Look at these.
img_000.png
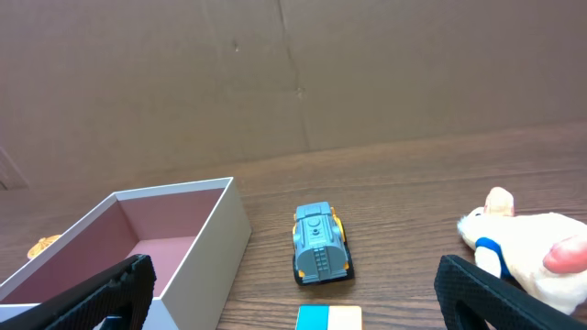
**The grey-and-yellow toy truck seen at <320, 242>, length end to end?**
84mm

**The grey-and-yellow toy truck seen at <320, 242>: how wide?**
53mm

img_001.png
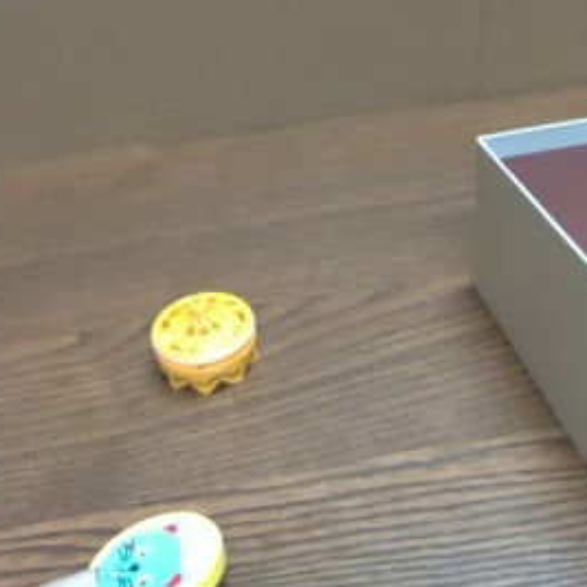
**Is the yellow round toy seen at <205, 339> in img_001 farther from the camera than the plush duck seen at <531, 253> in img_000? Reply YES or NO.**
YES

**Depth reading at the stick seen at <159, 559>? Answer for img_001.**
250mm

